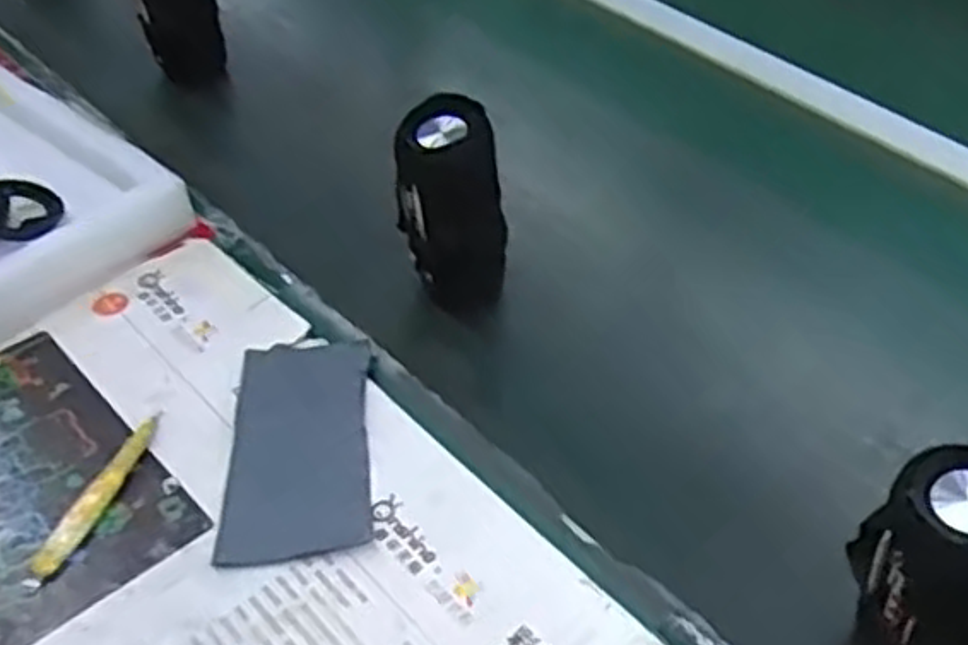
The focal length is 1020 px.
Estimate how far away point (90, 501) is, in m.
0.576
